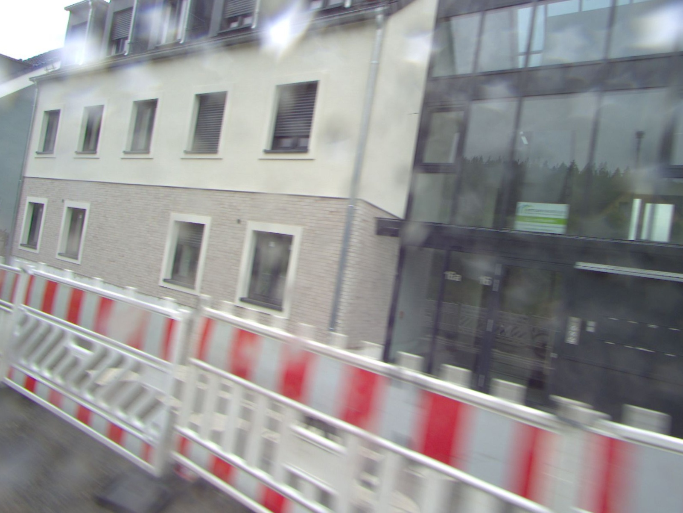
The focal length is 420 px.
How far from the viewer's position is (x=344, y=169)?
293 inches

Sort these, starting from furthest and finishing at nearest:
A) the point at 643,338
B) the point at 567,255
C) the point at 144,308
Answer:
the point at 144,308 > the point at 567,255 > the point at 643,338

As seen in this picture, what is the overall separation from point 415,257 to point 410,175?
1810 mm

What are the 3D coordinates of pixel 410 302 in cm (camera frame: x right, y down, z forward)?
(155, 99, 943)

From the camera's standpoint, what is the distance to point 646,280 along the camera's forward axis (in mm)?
6199

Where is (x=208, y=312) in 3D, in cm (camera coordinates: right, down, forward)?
(-276, 113, 894)

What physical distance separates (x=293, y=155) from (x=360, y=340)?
3.58m

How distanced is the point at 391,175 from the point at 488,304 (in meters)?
2.91

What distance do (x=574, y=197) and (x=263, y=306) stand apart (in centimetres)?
739

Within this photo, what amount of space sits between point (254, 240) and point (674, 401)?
7.51 metres

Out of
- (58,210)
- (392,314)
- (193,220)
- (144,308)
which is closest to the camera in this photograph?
(392,314)

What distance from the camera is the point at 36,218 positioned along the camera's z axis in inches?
561

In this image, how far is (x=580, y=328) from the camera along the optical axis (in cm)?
665

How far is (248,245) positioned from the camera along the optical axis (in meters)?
8.52

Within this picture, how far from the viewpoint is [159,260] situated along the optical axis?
1004cm

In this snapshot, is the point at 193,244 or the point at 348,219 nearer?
the point at 348,219

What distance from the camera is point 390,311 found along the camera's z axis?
27.8 ft

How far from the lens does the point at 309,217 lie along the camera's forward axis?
25.3 feet

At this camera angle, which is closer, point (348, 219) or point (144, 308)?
point (348, 219)

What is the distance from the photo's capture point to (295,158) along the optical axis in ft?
26.4

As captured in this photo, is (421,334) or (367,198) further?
(421,334)

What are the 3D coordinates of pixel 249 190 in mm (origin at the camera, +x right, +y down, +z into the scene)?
(-1850, -1294, 8694)

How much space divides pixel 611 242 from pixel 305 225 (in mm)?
4858
